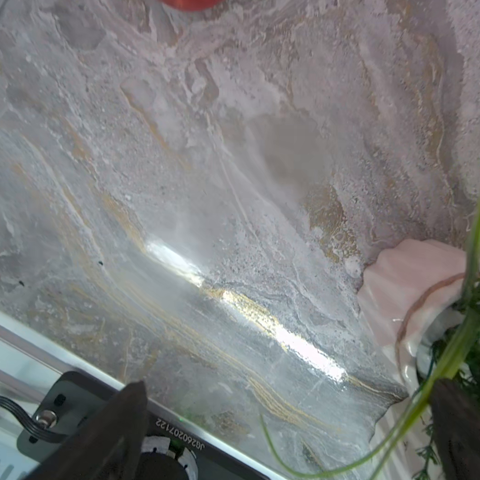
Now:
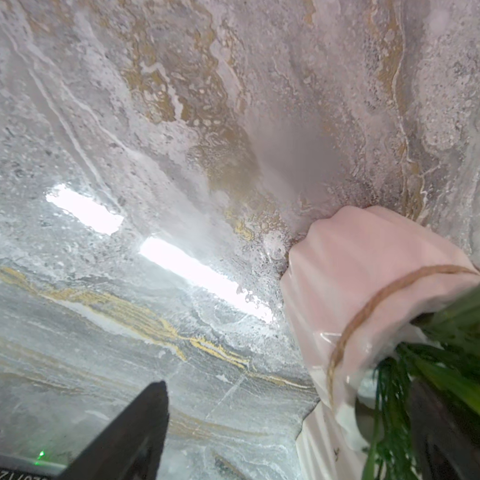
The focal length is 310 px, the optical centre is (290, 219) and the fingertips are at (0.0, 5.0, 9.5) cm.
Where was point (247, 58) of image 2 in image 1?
[337, 144]
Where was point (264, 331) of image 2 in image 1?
[344, 335]
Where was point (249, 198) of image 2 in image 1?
[336, 232]
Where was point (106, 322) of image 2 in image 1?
[239, 316]
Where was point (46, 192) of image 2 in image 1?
[218, 226]
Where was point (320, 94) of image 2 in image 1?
[384, 163]
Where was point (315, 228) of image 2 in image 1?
[383, 254]
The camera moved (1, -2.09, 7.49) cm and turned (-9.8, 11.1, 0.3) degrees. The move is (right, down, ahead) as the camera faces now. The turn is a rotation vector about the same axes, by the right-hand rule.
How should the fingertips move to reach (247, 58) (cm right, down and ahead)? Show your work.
Same point in image 1: (337, 144)
Lens distortion: small
Corrected for the turn = (337, 144) rotated by (9.8, -11.1, -0.3) degrees = (277, 86)
Parallax in x = 277 - 247 = 30 px
Pixels from centre = 277 - 290 = -13 px
Depth = (focal length · move right - pixels from centre · move ahead) / parallax = (310 · 1 - (-13) · 7.49) / 30 = (310 - (-97.37)) / 30 = 407.37 / 30 = 13.6 cm
Right of the camera ≈ -1.9 cm
Down from the camera ≈ -6.6 cm
From the fingertips = (right, down, depth) - fingertips = (-1.9, -6.6, 13.6) - (0.0, 5.0, 9.5) = (-1.9, -11.6, 4.1) cm
Between the fingers? no
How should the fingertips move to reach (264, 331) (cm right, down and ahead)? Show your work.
Same point in image 1: (344, 335)
Lens distortion: small
Corrected for the turn = (344, 335) rotated by (9.8, -11.1, -0.3) degrees = (283, 276)
Parallax in y = 276 - 331 = -55 px
Pixels from centre = 276 - 219 = 57 px
Depth = (focal length · move down - pixels from centre · move ahead) / parallax = (310 · (-2.09) - 57 · 7.49) / (-55) = (-647.9 - 426.93) / (-55) = -1074.83 / (-55) = 19.5 cm
Right of the camera ≈ -1.7 cm
Down from the camera ≈ 6.6 cm
From the fingertips = (right, down, depth) - fingertips = (-1.7, 6.6, 19.5) - (0.0, 5.0, 9.5) = (-1.7, 1.6, 10.0) cm
Between the fingers? no
